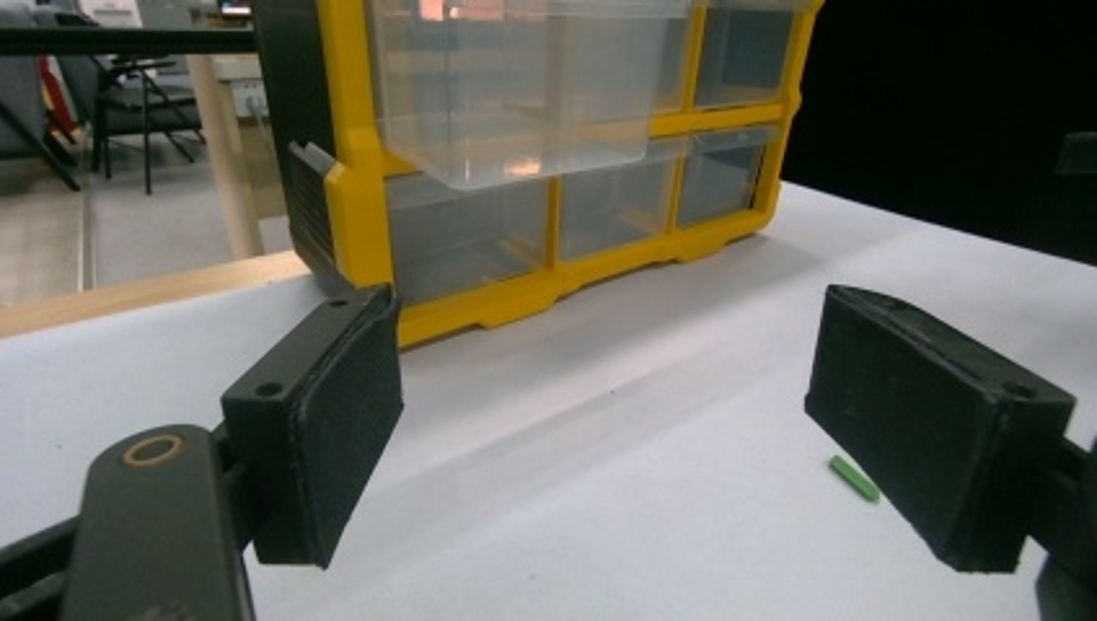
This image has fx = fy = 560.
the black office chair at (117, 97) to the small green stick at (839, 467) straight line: 350.8 centimetres
